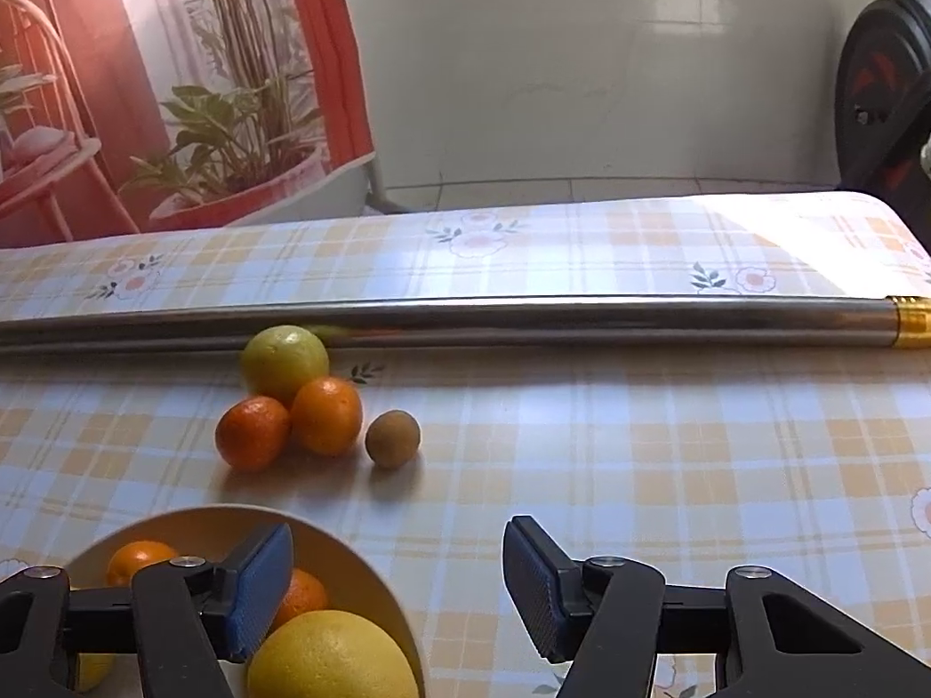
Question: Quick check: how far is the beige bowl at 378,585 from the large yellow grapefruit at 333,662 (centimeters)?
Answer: 4.8 cm

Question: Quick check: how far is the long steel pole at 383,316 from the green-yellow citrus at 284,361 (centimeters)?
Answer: 6.2 cm

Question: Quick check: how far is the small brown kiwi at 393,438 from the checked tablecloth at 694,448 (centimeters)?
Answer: 14.1 cm

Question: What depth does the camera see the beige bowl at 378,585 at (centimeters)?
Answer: 24.0 cm

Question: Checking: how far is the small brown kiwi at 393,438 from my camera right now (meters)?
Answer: 0.306 m

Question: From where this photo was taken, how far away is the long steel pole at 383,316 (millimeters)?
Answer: 362 mm

